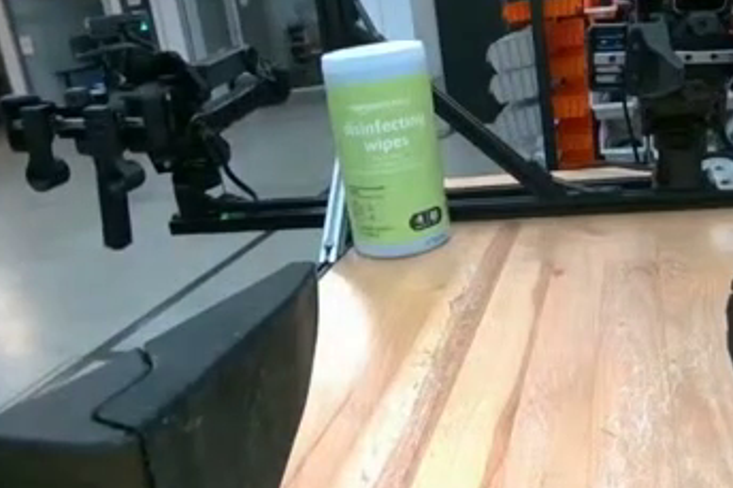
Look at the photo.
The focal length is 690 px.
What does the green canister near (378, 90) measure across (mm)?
Probably around 101 mm.
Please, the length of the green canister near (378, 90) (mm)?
Probably 211 mm.
